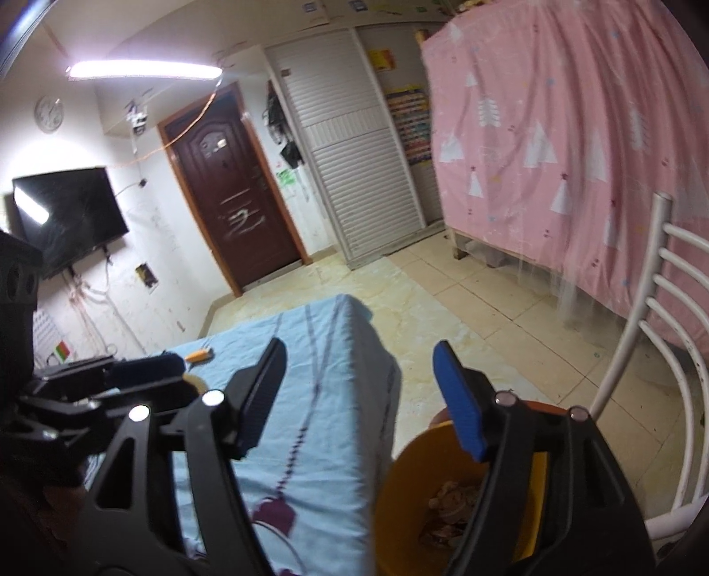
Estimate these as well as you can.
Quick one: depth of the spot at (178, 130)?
Roughly 1.97 meters
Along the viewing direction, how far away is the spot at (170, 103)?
Roughly 1.60 meters
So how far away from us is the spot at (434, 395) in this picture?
Roughly 1.03 meters
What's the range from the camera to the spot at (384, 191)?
Roughly 2.15 meters
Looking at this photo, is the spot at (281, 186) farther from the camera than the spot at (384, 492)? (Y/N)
Y
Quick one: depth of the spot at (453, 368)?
Roughly 0.10 meters
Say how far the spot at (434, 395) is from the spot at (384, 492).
Roughly 0.88 meters
